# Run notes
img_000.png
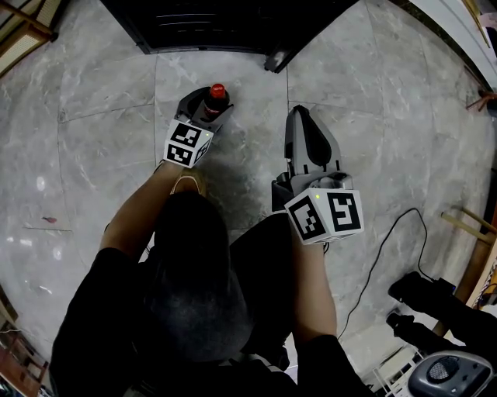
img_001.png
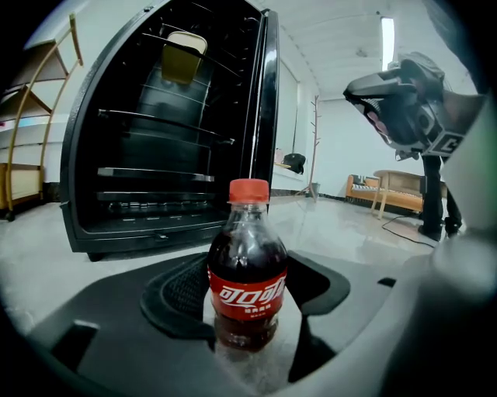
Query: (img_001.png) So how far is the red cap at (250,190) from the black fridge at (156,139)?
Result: 36.3 centimetres
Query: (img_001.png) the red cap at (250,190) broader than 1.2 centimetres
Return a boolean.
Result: True
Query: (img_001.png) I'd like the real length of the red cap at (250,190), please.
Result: 3.6 centimetres
